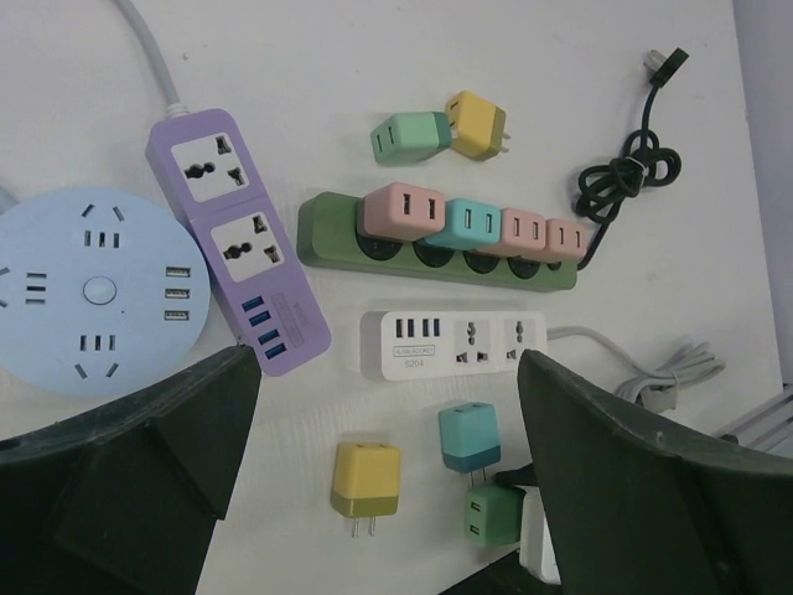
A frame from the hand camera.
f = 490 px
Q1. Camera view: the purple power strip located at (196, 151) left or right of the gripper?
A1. left

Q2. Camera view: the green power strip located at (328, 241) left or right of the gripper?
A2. left

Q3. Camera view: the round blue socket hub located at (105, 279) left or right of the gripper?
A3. left

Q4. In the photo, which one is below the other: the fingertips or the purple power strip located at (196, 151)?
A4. the fingertips

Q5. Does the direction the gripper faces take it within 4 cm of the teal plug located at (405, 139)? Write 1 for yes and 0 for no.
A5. 0

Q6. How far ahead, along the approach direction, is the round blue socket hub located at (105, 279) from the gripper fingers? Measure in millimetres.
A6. about 81 mm

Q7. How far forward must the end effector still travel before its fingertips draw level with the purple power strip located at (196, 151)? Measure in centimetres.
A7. about 15.3 cm

